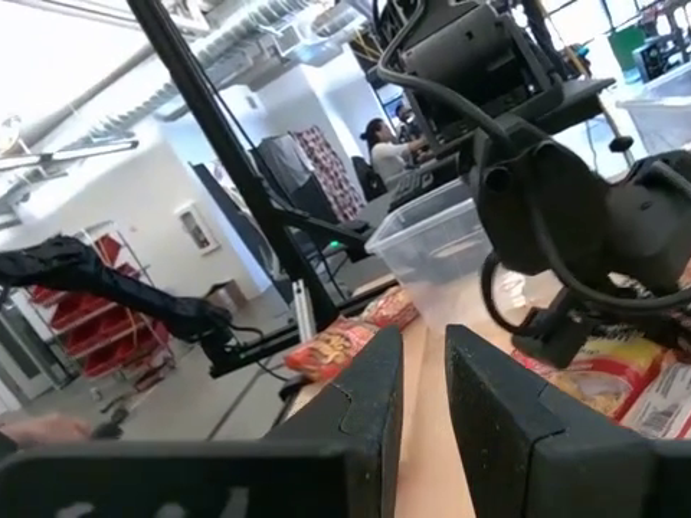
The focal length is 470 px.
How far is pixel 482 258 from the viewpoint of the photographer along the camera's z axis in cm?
53.7

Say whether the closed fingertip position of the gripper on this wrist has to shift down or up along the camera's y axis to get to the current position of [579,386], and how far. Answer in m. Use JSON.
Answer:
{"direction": "down", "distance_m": 0.074}

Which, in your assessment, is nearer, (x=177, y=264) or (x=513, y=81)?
(x=513, y=81)

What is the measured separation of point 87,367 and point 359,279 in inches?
216.43

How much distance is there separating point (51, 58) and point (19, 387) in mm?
3307

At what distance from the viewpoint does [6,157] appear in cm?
496.1

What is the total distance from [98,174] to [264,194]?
5.567 m

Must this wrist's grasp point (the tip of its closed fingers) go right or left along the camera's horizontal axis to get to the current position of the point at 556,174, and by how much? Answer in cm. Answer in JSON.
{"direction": "right", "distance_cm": 8.5}

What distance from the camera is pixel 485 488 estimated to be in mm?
76

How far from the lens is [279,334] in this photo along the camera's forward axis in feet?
3.060

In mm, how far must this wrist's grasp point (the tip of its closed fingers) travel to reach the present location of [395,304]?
598

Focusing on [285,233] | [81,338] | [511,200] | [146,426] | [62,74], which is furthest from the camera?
[81,338]

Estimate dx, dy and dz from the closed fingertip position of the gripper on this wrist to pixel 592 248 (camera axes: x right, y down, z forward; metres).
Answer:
(0.112, -0.025, 0.130)

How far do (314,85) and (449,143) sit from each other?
5.750 m

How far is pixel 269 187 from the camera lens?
812 millimetres

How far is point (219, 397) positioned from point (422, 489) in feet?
11.668

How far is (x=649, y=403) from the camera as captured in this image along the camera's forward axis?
0.281 meters

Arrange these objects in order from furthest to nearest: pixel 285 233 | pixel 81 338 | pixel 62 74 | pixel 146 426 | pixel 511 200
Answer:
pixel 81 338 → pixel 62 74 → pixel 146 426 → pixel 285 233 → pixel 511 200

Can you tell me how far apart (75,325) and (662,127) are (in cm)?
611.6

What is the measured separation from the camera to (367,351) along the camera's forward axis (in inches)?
3.51

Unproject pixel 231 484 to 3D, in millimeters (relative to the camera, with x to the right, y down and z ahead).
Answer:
(-9, 17, 36)

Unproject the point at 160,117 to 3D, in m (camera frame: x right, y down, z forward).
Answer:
(-2.150, -1.663, 5.670)

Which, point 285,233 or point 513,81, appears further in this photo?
point 285,233

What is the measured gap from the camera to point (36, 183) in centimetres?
548.0

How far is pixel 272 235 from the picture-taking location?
31.89 inches

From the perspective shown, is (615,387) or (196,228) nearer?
(615,387)

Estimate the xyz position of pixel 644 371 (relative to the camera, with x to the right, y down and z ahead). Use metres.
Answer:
(0.209, 0.079, 0.309)
